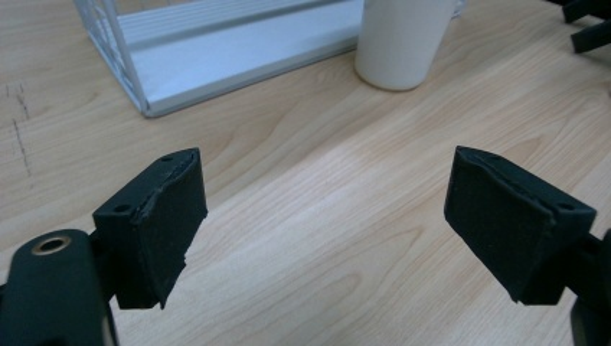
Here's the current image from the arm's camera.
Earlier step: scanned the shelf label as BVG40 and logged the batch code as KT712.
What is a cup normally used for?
A cup is normally used for holding drinks.

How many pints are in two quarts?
Four pints

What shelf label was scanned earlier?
The shelf label scanned was BVG40.

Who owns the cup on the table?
I can't tell from the photo who owns it.

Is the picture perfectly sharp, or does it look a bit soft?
It looks a bit soft, with some slight blur and grain.

From the camera's point of view, is the point at (496, 18) more than 20 cm away?
yes

